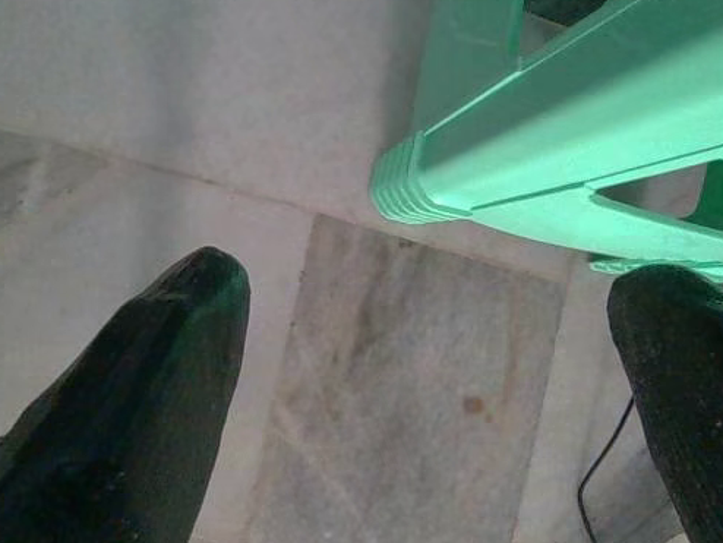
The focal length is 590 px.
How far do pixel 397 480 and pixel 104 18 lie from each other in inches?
23.22

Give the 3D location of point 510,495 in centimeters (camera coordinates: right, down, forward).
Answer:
(17.5, 26.3, 70.1)

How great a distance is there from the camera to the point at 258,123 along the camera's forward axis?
64.2cm

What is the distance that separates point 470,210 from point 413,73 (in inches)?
9.14

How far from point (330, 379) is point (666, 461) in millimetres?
595

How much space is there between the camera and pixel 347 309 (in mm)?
664

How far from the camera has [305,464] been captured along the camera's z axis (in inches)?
26.09

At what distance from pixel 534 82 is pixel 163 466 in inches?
13.59

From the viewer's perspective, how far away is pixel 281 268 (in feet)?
2.14

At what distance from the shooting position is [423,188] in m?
0.51

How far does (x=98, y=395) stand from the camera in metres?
0.06

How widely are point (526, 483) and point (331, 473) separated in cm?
23.3

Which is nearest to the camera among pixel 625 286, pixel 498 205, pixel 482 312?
pixel 625 286

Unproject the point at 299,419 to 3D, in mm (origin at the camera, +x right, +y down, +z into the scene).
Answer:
(-68, 162, 660)

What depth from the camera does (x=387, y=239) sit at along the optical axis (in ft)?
2.19

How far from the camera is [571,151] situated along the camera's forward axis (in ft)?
1.11

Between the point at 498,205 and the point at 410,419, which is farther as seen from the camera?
the point at 410,419

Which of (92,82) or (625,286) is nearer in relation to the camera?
(625,286)

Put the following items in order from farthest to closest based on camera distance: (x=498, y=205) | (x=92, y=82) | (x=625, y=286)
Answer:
(x=92, y=82) → (x=498, y=205) → (x=625, y=286)

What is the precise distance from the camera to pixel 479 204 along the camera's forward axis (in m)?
0.49

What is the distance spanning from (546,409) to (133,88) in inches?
23.05

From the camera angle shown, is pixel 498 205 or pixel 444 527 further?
pixel 444 527

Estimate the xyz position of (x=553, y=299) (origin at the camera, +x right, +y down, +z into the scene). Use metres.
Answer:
(0.229, 0.033, 0.699)
